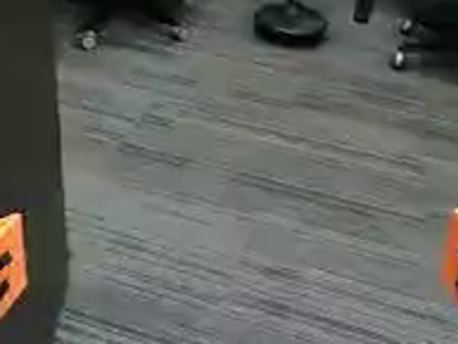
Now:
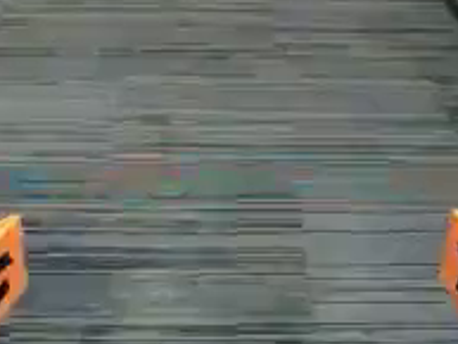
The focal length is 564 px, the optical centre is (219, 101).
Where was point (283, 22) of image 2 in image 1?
[439, 187]
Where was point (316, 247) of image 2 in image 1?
out of view
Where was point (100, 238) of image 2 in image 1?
out of view
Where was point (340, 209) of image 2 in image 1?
out of view
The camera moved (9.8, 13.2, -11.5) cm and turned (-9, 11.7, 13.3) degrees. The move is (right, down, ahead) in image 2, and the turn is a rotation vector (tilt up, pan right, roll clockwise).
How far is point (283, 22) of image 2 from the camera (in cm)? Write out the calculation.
Same point in image 1: (439, 187)
Lens distortion: small
Without the rotation = (439, 187) rotated by (9, -11.7, -13.3) degrees = (317, 59)
Disparity in y = 59 - 22 = 37 px
Pixels from centre = 59 - 101 = -42 px
Depth = (focal length · move down - pixels from centre · move ahead) / disparity = (564 · 13.2 - (-42) · (-11.5)) / 37 = (7444.8 - 483) / 37 = 6961.8 / 37 = 188.2 cm
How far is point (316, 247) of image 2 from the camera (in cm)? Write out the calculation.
Same point in image 1: out of view, so can't triangulate
Depth ≈ 120.1 cm
